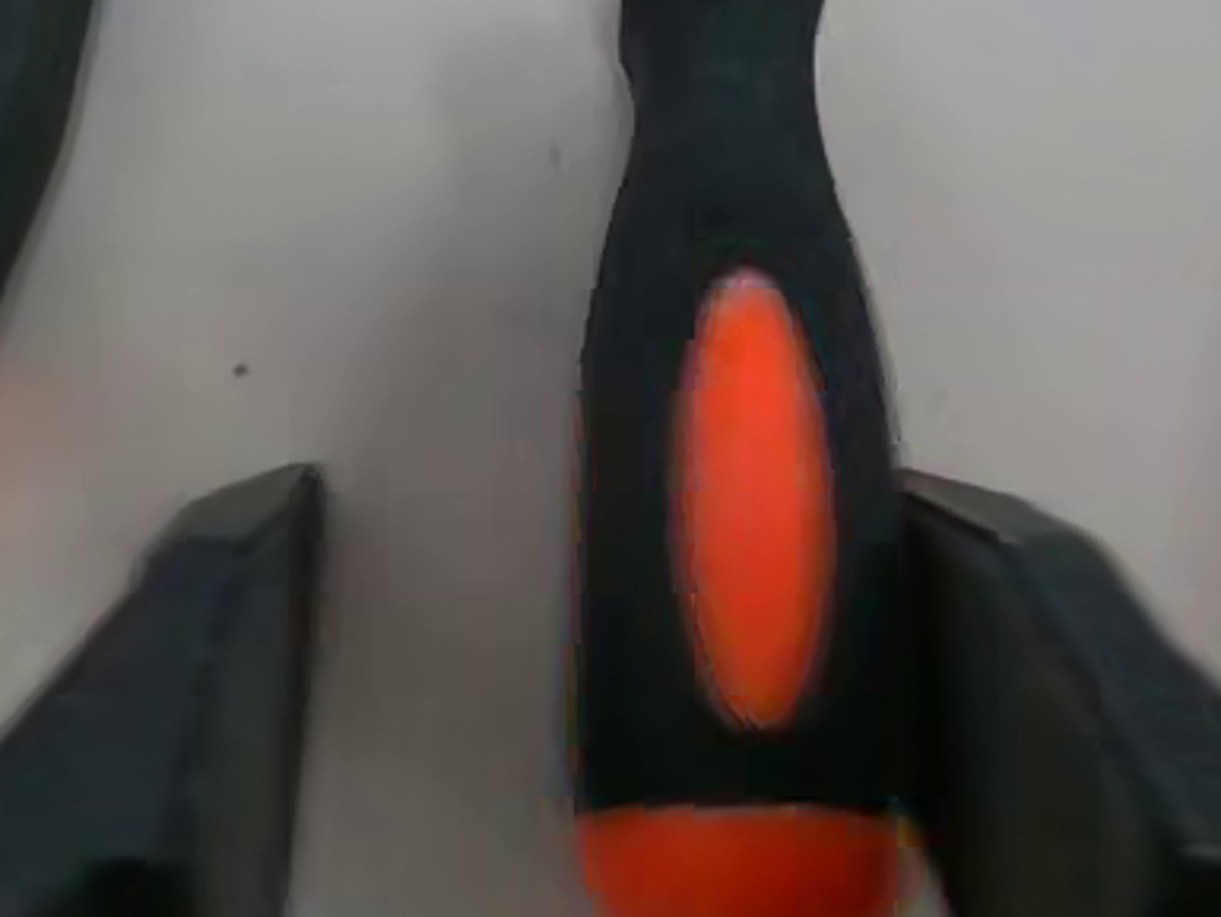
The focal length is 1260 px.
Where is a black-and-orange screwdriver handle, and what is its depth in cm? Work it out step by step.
Location: (731, 509)
Endpoints: (581, 447), (892, 447)
Span in the image = 892 - 581 = 311 px
Actual span ~ 2.2 cm
Distance = focal length * actual span / span in the image = 1260 * 2.2 / 311 = 8.9 cm
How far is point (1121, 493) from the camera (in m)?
0.10
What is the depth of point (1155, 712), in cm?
6.5
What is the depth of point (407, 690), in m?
0.10
